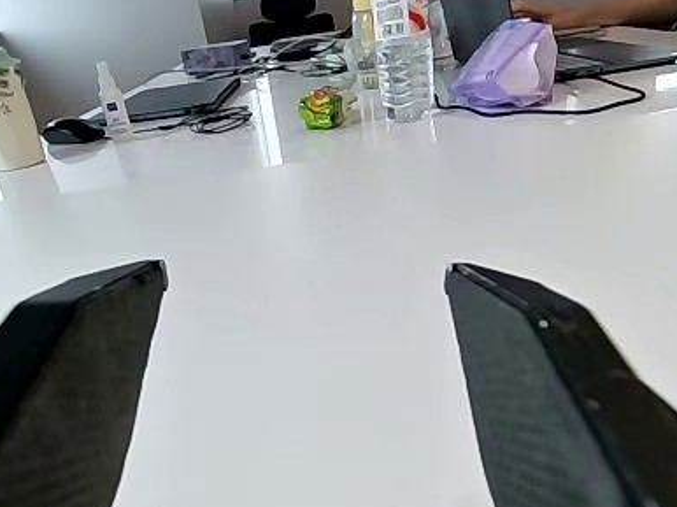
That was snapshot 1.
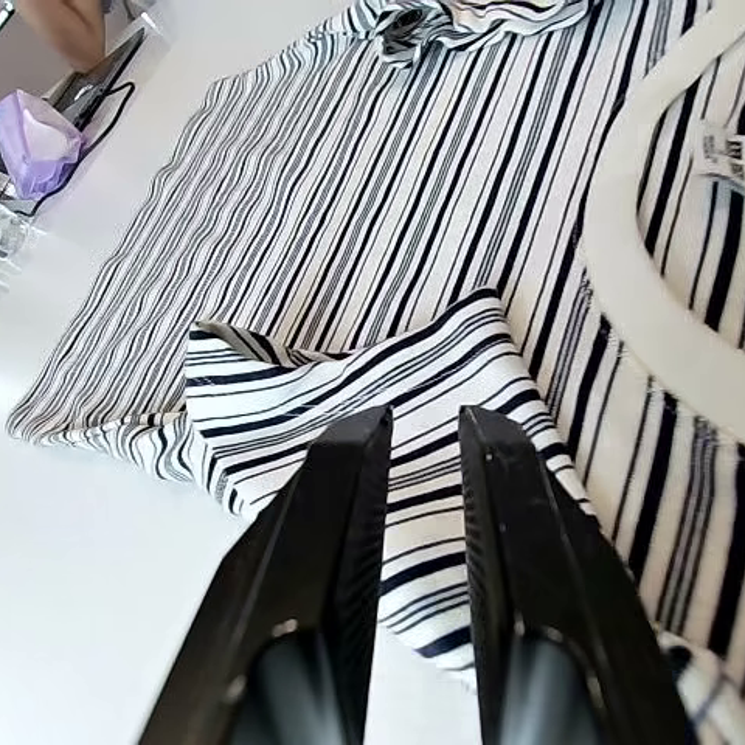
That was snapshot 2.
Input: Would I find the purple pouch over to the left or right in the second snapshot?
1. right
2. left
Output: 2. left
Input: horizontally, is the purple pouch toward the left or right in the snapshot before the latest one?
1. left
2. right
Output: 2. right
